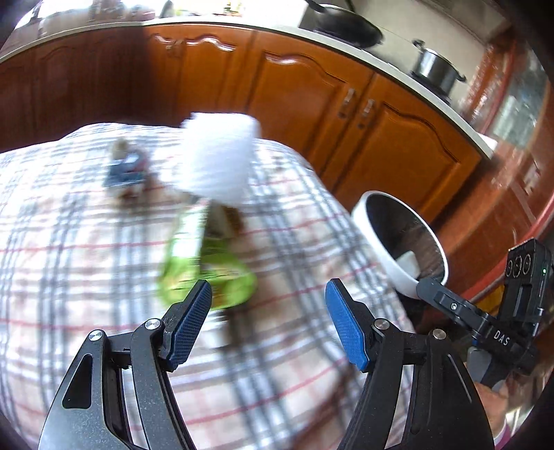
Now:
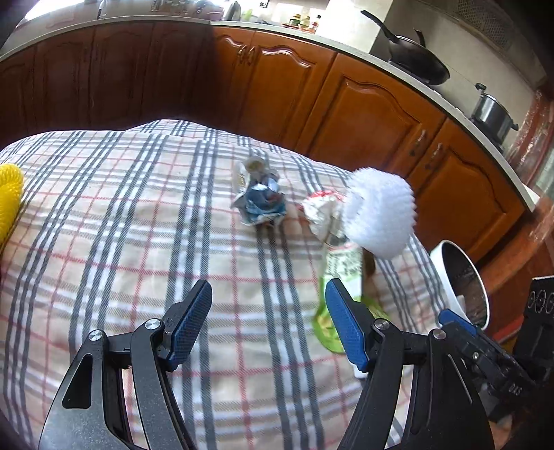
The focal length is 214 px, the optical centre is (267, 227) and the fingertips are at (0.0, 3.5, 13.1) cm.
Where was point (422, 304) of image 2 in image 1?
[330, 262]
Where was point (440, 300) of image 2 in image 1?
[360, 256]
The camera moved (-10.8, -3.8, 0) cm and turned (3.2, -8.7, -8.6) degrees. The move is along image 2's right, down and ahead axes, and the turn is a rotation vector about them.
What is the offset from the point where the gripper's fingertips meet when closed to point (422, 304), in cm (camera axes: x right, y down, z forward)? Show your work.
Match in image 1: (330, 262)
Lens distortion: too large to triangulate
Depth by eye ≈ 21.4 cm
Right of the camera ≈ 20.5 cm
Down from the camera ≈ 10.2 cm
From the fingertips = (right, down, depth) - fingertips = (20.5, 10.2, 21.4) - (0.0, 3.5, 13.1) = (20.5, 6.7, 8.3) cm
If I closed now, would that point be between the fingertips? no
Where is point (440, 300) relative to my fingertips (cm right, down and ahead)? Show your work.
Match in image 1: (360, 256)
Lens distortion: too large to triangulate
Depth by eye ≈ 21.5 cm
Right of the camera ≈ 24.5 cm
Down from the camera ≈ 10.4 cm
From the fingertips = (right, down, depth) - fingertips = (24.5, 10.4, 21.5) - (0.0, 3.5, 13.1) = (24.5, 6.9, 8.4) cm
If I closed now, would that point be between the fingertips? no
